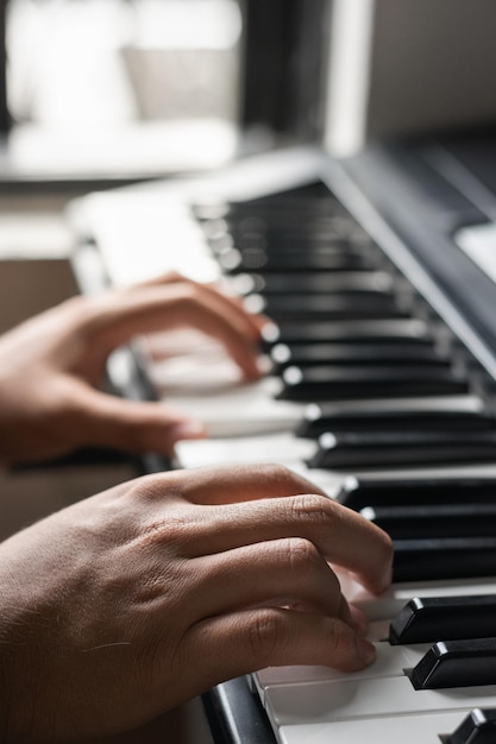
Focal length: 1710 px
**Question:** camera to the point at (50, 398) distance pls
A rough figure will do.
**Answer:** Approximately 0.82 m

**Question:** Need the closer of the point at (244, 605) and the piano key @ (368, 382) to the camera.
**Answer:** The point at (244, 605)

**Question:** Quick one: the point at (192, 533) or the white key @ (245, 451), which is farther out from the camera?
**Answer:** The white key @ (245, 451)

**Question:** how far is the piano key @ (368, 382) from the black key @ (391, 421) in real life
A rough figure will do.
**Answer:** Approximately 0.04 m

**Question:** the depth at the black key @ (391, 421)? A rough figure will do.
**Answer:** Approximately 0.75 m

**Question:** In three-dimensional space, how far apart are the white key @ (245, 451) and the point at (50, 398)? A rough figure will do.
**Answer:** Approximately 0.13 m

**Question:** The point at (244, 605) to the point at (271, 397), how far? A rough figure will do.
**Answer:** Approximately 0.20 m

**Question:** Please report the distance between the lens and the point at (271, 397). A rough figure will do.
**Answer:** Approximately 0.79 m

